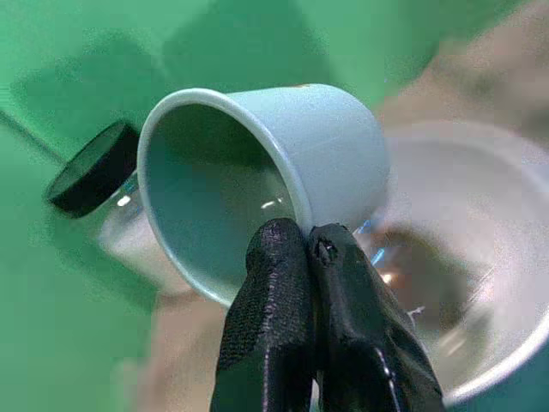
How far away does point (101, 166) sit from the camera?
0.26 metres

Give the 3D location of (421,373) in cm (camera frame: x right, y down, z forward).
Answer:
(2.5, 2.9, 6.0)

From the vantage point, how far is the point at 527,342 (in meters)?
0.12

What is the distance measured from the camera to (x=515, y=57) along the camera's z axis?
0.984 ft

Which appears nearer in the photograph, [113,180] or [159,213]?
[159,213]

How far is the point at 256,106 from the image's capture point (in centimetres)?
9.4

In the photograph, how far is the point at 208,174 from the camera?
0.14 metres

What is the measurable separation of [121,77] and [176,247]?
233 millimetres

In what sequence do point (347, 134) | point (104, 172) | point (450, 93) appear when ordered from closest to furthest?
point (347, 134), point (104, 172), point (450, 93)

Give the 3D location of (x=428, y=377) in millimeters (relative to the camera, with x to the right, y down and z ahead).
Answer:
(26, 30, 61)

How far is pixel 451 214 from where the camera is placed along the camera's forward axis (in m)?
0.20

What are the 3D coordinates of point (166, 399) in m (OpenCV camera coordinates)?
(-0.087, 0.152, 0.273)

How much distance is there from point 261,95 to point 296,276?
57mm

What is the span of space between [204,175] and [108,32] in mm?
218

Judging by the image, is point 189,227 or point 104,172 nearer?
point 189,227

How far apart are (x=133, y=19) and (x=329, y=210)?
26.6 cm

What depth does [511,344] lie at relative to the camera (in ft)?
0.44

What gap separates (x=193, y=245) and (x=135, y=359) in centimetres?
23.5

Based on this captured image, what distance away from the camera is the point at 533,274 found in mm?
148

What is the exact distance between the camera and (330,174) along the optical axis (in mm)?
104

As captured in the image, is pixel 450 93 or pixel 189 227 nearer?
pixel 189 227

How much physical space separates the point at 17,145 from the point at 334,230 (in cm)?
34.1

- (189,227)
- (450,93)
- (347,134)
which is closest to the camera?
(347,134)
